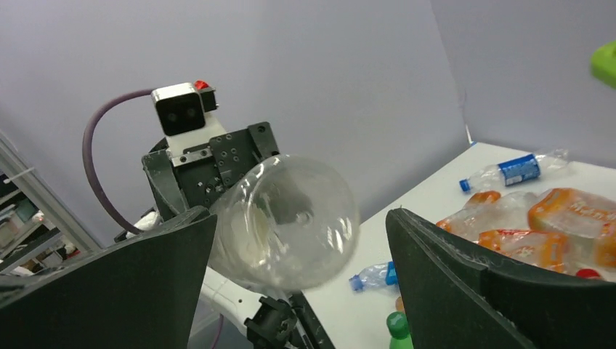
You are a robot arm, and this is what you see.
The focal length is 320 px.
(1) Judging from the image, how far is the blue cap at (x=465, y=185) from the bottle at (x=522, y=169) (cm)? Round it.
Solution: 13cm
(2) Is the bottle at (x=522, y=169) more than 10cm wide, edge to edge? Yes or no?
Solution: No
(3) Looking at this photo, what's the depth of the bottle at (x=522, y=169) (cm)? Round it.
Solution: 73cm
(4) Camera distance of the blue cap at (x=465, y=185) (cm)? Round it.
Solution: 80cm
